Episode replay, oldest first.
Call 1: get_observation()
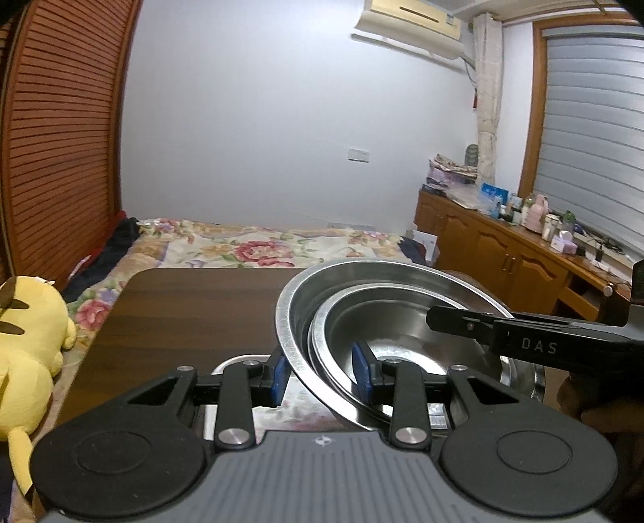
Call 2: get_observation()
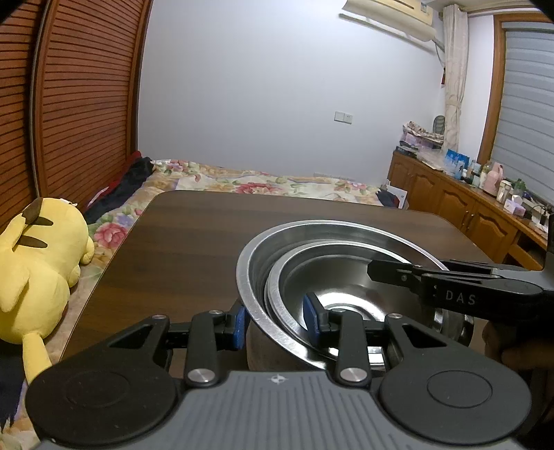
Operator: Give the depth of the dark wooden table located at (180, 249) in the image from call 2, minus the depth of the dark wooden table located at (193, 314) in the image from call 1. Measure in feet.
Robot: -0.2 ft
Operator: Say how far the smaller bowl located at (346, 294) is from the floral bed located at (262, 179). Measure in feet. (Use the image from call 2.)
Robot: 4.2 ft
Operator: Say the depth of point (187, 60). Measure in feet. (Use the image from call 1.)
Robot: 5.0 ft
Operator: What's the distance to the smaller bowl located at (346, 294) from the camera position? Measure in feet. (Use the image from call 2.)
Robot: 0.7 ft
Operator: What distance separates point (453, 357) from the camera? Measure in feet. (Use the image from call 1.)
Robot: 0.6 ft
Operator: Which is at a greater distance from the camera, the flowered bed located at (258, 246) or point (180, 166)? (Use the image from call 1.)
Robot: Point (180, 166)
